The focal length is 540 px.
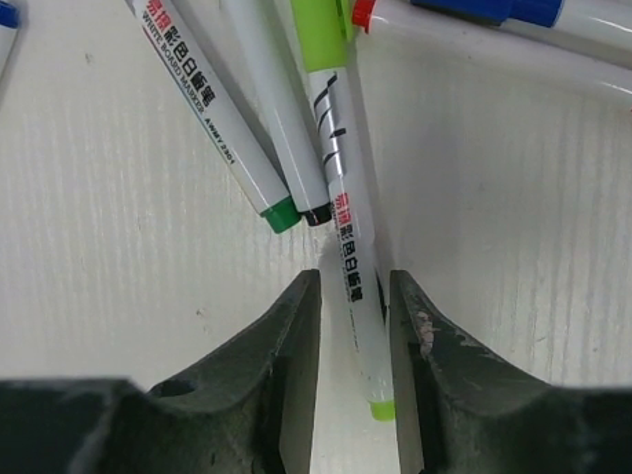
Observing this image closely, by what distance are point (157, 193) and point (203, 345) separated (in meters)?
0.05

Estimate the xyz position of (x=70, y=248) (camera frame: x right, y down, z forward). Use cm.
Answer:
(-7.5, 0.3, 17.2)

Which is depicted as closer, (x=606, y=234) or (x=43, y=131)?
(x=606, y=234)

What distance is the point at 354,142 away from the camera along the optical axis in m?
0.14

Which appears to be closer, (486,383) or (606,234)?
(486,383)

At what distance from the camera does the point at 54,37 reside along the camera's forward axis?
155mm

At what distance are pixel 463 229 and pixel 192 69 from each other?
8.3cm

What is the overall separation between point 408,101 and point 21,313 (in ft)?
0.47

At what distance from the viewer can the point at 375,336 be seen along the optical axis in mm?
149

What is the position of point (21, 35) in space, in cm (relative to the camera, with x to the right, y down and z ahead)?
(-8.4, -5.7, 15.7)

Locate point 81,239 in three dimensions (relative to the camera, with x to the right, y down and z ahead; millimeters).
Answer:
(-71, 0, 171)

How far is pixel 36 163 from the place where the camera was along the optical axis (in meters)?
0.17

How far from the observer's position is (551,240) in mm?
138

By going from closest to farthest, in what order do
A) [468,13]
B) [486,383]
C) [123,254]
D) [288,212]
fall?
[486,383] → [468,13] → [288,212] → [123,254]

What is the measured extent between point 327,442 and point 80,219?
102 millimetres

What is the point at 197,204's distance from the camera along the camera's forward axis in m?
0.16

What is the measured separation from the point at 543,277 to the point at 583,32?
63mm

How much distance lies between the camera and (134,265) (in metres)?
0.17

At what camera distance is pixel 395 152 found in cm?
14.1

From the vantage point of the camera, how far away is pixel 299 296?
0.12 m

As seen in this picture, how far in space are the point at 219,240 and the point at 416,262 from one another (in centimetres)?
5.7

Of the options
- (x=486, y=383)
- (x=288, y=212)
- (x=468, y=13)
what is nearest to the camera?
(x=486, y=383)
